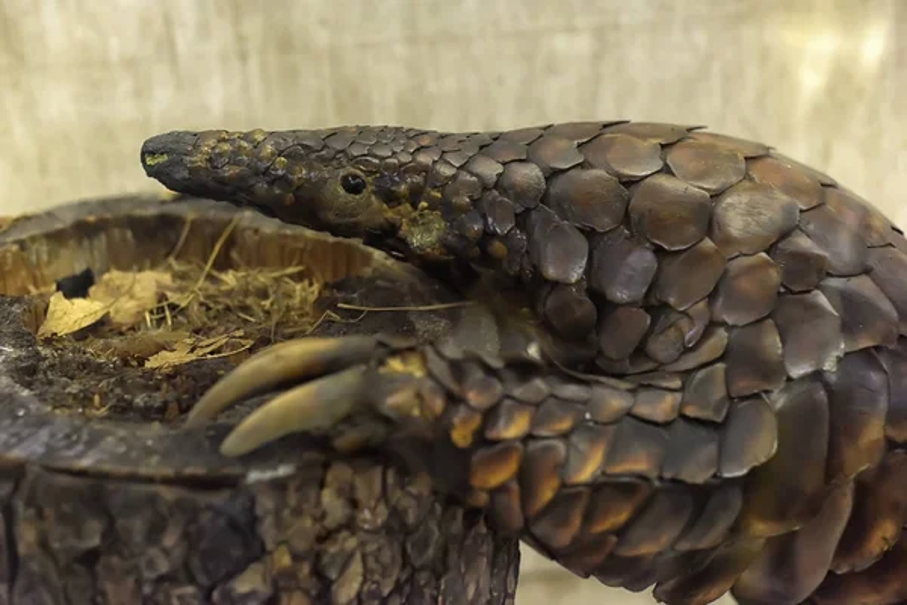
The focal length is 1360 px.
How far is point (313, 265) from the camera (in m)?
0.58
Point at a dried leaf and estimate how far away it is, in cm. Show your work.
Position in the image: (197, 350)
Edges: (145, 362), (251, 341)
Size in pixels = √((251 - 145)² + (362 - 341)²) = 108 px
Real size ≈ 3.8 cm
Distance = focal length · real size / size in pixels = 1360 · 3.8 / 108 = 47.9 cm
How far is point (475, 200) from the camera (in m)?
0.46
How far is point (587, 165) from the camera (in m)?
0.46
